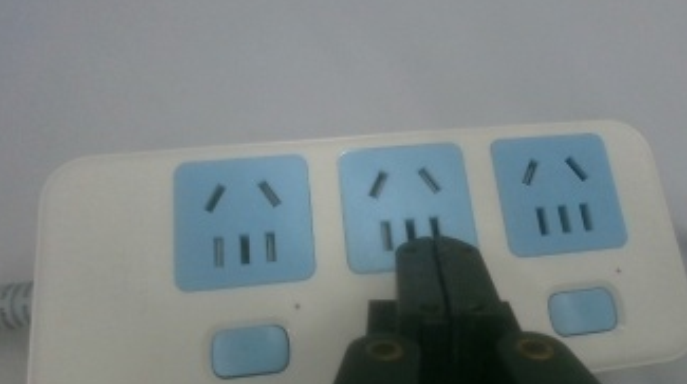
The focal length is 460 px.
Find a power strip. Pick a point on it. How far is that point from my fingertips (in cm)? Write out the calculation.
Where the fingertips would meet: pixel (428, 279), depth ≈ 11.2 cm
Power strip: pixel (214, 266), depth ≈ 11.2 cm
Ahead = object depth - fingertip depth = 11.2 - 11.2 = 0.0 cm
Right of the fingertips ≈ -5.2 cm
Down from the fingertips ≈ -0.3 cm
Total distance = sqrt(ahead^2 + right^2 + down^2) = sqrt(0.0^2 + (-5.2)^2 + (-0.3)^2) = 5.2 cm
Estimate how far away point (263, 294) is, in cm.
11.2
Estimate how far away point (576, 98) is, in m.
0.170
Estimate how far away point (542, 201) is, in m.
0.125
